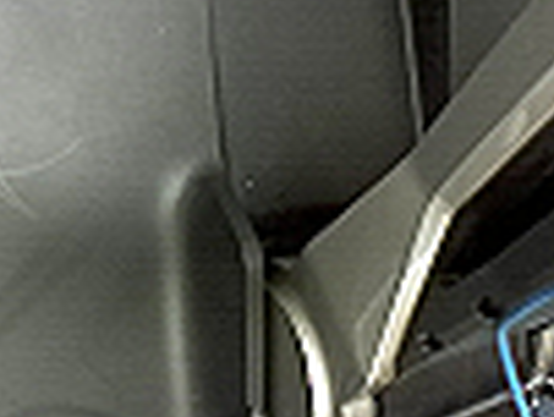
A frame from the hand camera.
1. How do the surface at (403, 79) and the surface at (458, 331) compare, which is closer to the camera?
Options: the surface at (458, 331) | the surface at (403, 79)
the surface at (458, 331)
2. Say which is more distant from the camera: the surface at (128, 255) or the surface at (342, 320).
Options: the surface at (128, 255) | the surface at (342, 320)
the surface at (128, 255)
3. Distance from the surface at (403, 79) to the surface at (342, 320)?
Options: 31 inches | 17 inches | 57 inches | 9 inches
9 inches
